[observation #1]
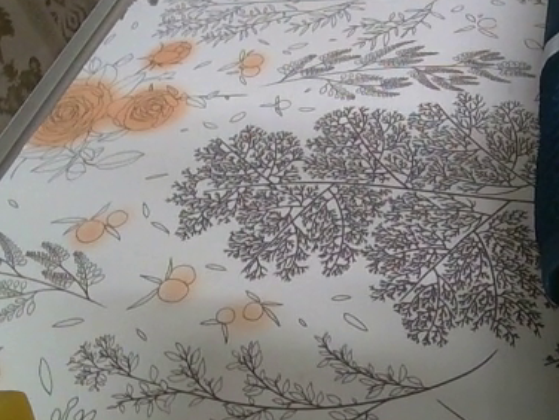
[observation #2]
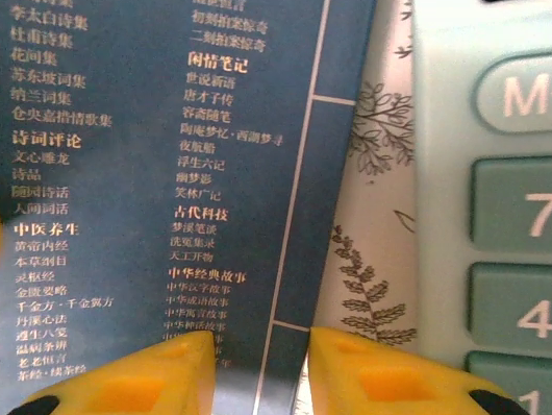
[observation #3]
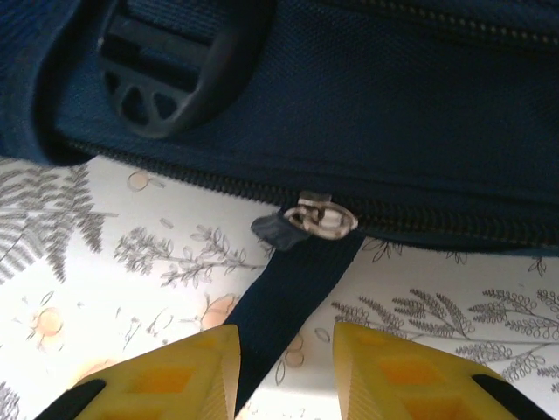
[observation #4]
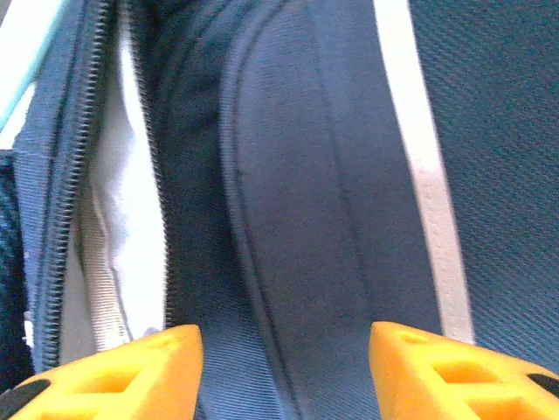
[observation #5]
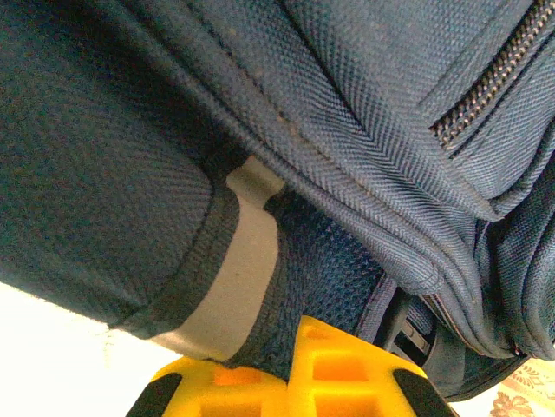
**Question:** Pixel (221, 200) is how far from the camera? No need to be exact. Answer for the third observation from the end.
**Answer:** About 0.13 meters.

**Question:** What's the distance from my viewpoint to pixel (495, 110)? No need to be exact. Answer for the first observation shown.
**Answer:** About 0.22 meters.

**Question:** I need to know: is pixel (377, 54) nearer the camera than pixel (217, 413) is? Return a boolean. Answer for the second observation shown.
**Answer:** True

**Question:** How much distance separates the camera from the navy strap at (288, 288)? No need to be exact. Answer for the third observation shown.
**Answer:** About 0.12 meters.

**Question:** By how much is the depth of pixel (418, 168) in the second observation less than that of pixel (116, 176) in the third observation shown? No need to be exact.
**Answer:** 0.06 meters.

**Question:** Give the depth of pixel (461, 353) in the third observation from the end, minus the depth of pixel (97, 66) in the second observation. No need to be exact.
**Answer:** 0.04 meters.

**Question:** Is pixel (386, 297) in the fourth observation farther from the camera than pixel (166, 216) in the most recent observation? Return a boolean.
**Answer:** True

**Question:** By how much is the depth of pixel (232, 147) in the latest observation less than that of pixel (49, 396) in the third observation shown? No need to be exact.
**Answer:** 0.07 meters.

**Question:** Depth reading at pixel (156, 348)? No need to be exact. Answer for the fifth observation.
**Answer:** About 0.15 meters.

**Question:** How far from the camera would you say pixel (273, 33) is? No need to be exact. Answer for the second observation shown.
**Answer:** About 0.08 meters.

